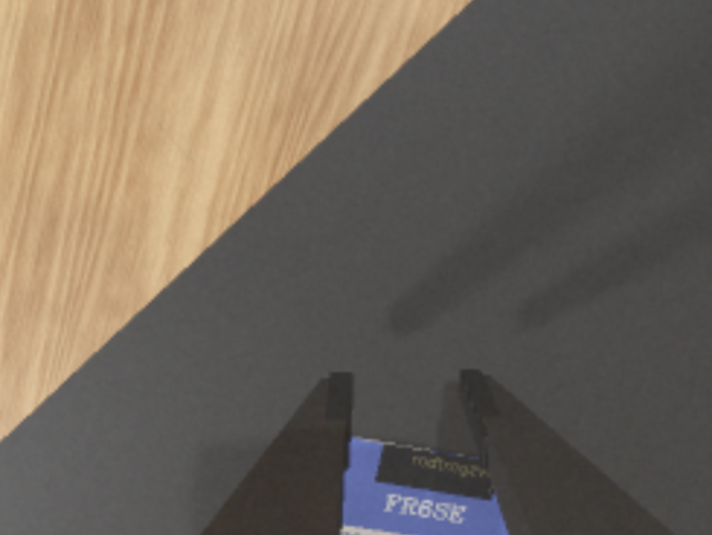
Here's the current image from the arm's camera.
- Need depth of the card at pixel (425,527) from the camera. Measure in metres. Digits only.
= 0.179
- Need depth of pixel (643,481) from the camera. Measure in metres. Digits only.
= 0.177
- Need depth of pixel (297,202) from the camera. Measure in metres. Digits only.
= 0.153
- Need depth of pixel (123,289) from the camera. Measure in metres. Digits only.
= 0.159
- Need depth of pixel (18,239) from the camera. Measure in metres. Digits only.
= 0.155
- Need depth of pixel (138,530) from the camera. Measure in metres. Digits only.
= 0.178
